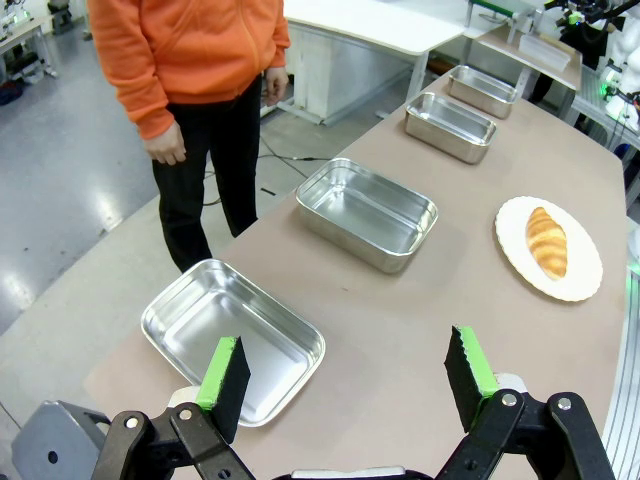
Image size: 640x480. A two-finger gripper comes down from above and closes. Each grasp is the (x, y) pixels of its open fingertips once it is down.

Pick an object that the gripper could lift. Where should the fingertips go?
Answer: [[187, 394], [205, 375]]

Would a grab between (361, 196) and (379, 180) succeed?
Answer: Yes

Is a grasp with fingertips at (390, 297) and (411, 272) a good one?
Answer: No

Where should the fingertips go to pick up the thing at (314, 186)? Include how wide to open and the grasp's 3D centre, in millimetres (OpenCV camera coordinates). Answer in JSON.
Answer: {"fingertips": [[393, 249], [418, 277]], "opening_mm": 52, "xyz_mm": [115, 24, 473]}

